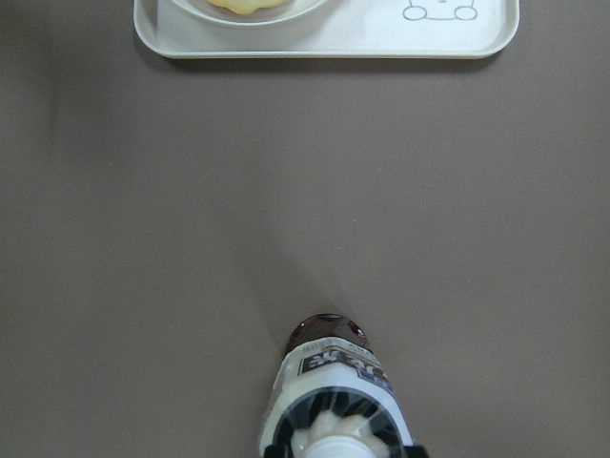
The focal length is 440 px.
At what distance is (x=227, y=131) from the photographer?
357 mm

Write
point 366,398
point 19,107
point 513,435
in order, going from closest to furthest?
point 366,398
point 513,435
point 19,107

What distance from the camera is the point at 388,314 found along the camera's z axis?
34.5cm

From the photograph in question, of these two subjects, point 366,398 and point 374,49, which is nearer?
point 366,398

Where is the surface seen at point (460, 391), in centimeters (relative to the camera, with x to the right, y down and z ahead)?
(11.9, 12.7, 34.0)

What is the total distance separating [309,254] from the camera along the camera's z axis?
350 millimetres

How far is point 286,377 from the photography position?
0.708ft

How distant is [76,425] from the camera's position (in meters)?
0.34

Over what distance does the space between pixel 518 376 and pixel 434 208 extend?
14.5cm

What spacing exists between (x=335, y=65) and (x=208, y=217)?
16.1cm

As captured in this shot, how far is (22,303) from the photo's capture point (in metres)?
0.35

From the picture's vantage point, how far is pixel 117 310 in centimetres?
35.0

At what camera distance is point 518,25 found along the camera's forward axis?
1.175 ft

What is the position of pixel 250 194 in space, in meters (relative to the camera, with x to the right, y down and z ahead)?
(-0.045, -0.027, 0.354)

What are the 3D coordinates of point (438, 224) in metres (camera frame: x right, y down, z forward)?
(0.105, -0.002, 0.349)

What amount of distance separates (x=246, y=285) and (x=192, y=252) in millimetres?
51

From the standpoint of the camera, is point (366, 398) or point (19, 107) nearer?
point (366, 398)

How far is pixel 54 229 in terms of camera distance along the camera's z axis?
0.35m

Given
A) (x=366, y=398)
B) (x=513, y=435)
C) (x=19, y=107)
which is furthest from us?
(x=19, y=107)

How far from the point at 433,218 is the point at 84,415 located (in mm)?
315

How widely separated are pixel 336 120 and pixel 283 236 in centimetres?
10.3

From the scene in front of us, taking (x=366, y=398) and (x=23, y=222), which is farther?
(x=23, y=222)

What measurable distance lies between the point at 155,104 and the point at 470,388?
13.25 inches
